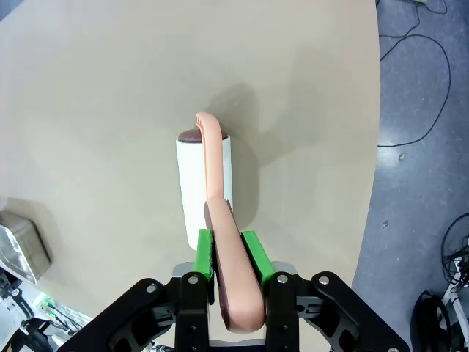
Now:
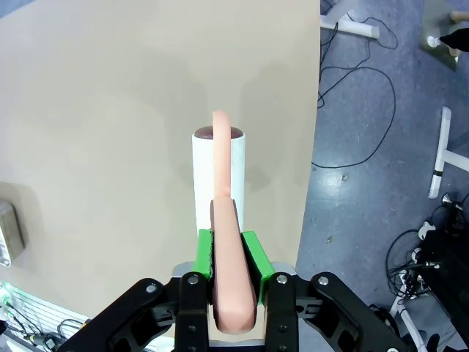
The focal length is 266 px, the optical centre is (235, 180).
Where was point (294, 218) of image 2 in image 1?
[351, 242]
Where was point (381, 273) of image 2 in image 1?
[436, 259]
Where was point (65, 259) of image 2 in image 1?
[91, 277]
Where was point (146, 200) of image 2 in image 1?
[167, 222]
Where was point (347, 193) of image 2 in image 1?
[404, 174]
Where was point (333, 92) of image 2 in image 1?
[385, 62]
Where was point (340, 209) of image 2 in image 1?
[396, 191]
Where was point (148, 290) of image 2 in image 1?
on the gripper
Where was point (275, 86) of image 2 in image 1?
[321, 69]
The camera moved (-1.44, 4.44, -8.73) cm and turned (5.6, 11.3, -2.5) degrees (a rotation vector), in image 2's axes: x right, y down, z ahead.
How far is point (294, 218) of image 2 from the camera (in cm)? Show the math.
Match in image 1: (351, 242)
Lens distortion: too large to triangulate
Estimated depth ≈ 35.8 cm
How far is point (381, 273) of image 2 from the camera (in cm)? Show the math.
Match in image 1: (436, 259)
Lens distortion: too large to triangulate
Estimated depth ≈ 140.7 cm
